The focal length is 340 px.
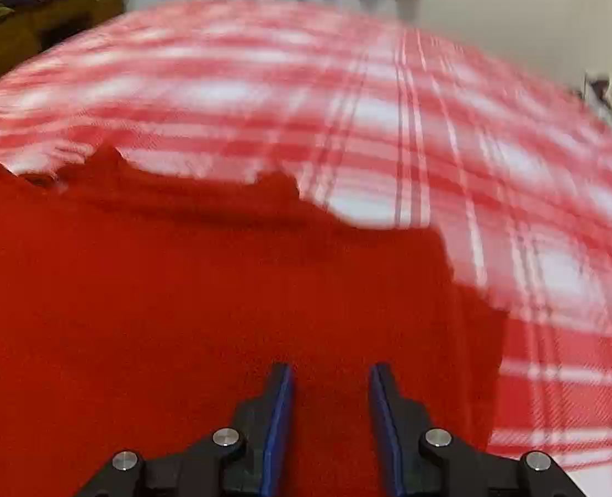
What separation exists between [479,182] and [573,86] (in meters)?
1.894

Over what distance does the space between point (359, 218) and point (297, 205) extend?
0.038 metres

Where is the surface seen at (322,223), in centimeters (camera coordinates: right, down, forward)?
(0.9, -1.5, 19.6)

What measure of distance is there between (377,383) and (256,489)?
0.055 metres

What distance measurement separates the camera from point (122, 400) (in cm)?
11.9

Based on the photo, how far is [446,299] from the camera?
16.7 centimetres

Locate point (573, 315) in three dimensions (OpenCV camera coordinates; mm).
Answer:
(178, 40, 173)

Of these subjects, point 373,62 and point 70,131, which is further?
point 373,62

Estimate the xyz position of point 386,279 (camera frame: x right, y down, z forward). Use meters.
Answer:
(0.041, 0.016, 0.172)

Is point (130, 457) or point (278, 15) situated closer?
point (130, 457)

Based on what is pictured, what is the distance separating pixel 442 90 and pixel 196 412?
1.524 ft

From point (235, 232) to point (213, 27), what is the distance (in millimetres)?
577

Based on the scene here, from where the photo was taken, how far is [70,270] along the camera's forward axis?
15.8 cm

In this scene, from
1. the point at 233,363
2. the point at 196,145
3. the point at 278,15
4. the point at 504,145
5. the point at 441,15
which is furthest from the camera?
the point at 441,15

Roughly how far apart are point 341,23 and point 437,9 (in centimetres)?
108.1

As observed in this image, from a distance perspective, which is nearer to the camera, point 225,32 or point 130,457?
point 130,457

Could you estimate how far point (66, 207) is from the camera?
19.1 cm

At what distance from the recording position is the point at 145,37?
50.5 centimetres

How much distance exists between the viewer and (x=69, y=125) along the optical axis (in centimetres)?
27.4

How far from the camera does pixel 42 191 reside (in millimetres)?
201

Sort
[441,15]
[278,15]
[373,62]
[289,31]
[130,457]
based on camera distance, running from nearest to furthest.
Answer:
[130,457] < [373,62] < [289,31] < [278,15] < [441,15]

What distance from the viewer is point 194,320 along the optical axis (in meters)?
0.147

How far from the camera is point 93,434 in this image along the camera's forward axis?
0.105 m
